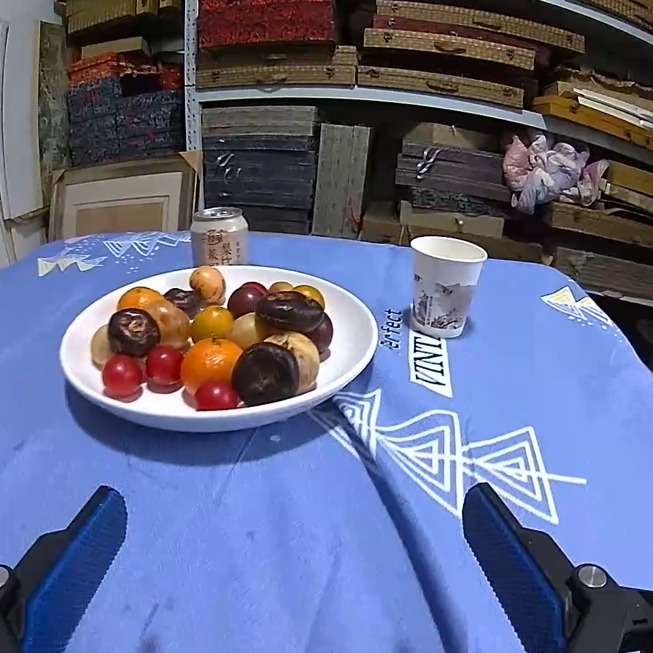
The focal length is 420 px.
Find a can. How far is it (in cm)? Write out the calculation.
Pixel: (219, 230)
Endpoints: (190, 237), (246, 235)
Size in the image = sqrt((246 - 190)**2 + (237 - 235)**2) = 56 px
True size ~ 6.2 cm
Depth = focal length * true size / size in the image = 420 * 6.2 / 56 = 46.5 cm
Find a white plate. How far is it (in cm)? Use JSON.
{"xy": [355, 328], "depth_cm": 35.4}
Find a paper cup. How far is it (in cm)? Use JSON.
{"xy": [447, 263], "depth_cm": 34.3}
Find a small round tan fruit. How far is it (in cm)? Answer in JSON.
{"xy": [299, 344], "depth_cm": 28.5}
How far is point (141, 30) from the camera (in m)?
1.23
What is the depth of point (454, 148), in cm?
113.4
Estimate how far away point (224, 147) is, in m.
1.29
